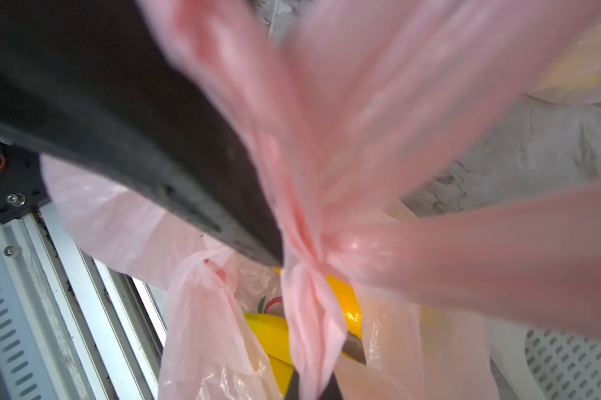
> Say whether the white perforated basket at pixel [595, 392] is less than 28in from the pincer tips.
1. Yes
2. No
1
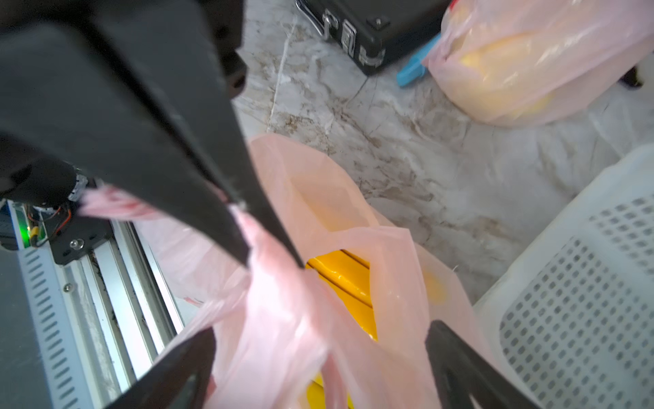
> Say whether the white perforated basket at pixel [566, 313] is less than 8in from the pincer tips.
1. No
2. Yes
1
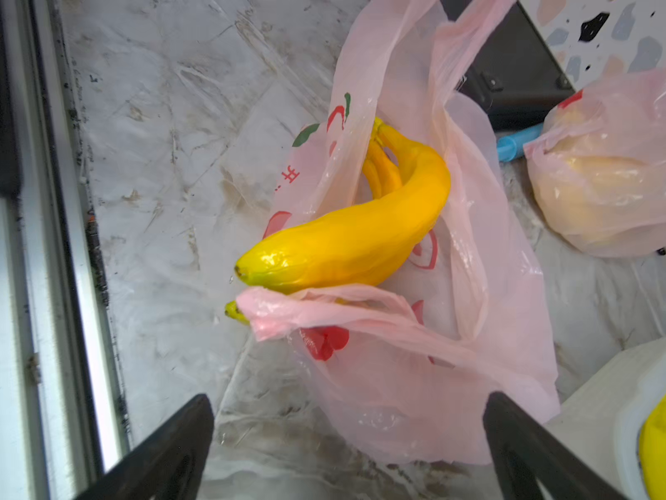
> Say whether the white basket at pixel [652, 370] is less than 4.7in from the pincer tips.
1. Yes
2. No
2
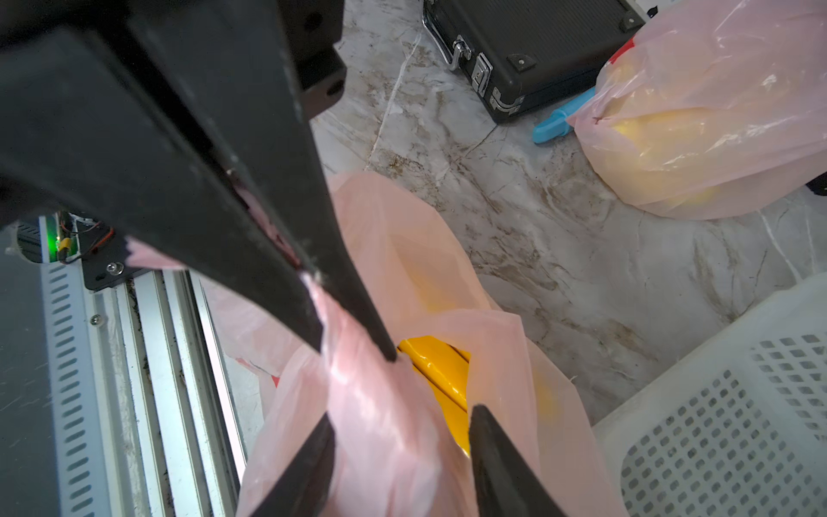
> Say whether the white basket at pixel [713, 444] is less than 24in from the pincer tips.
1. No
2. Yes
2
